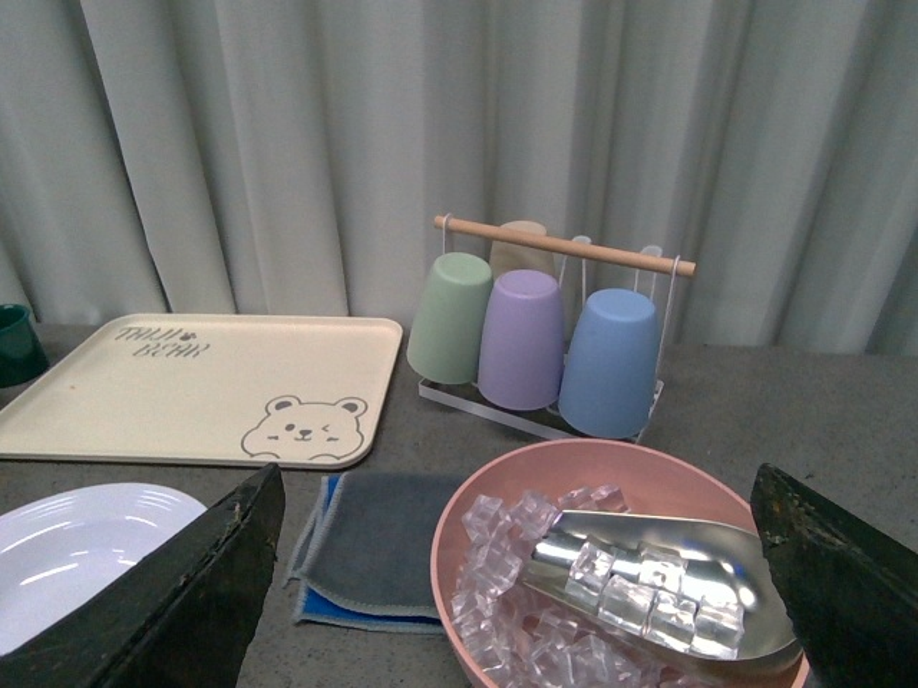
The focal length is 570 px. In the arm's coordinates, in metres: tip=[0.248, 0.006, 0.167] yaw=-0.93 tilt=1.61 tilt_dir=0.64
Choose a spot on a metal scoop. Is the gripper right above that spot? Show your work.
Metal scoop: at (716, 552)
Spot straight below the gripper: below the picture
Gap right in the picture ≈ 0.127 m
Gap up in the picture ≈ 0.147 m
Picture right, in the arm's axes = (cos(yaw), sin(yaw)) = (cos(-0.93), sin(-0.93)) = (0.598, -0.802)
Picture up, in the arm's axes = (-sin(yaw), cos(yaw)) = (0.802, 0.598)
Move = gap right · picture right + gap up · picture up = 0.127 · (0.598, -0.802) + 0.147 · (0.802, 0.598) = (0.194, -0.014) m
Goal = tip + move = (0.248, 0.006) + (0.194, -0.014) = (0.442, -0.008) m
Length of the move = √(0.194² + (-0.014)²) = 0.195 m
Lined up (within 0.02 m)? 0.195 ≥ 0.02, so no
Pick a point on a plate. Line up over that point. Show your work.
Plate: at (86, 561)
Spot straight below the gripper: below the picture
Gap right in the picture ≈ -0.290 m
Gap up in the picture ≈ 0.218 m
Picture right, in the arm's axes = (cos(yaw), sin(yaw)) = (cos(-0.93), sin(-0.93)) = (0.598, -0.802)
Picture up, in the arm's axes = (-sin(yaw), cos(yaw)) = (0.802, 0.598)
Move = gap right · picture right + gap up · picture up = -0.290 · (0.598, -0.802) + 0.218 · (0.802, 0.598) = (0.001, 0.363) m
Goal = tip + move = (0.248, 0.006) + (0.001, 0.363) = (0.249, 0.369) m
Length of the move = √(0.001² + 0.363²) = 0.363 m
Lined up to begin with (within 0.02 m)? 0.363 ≥ 0.02, so no
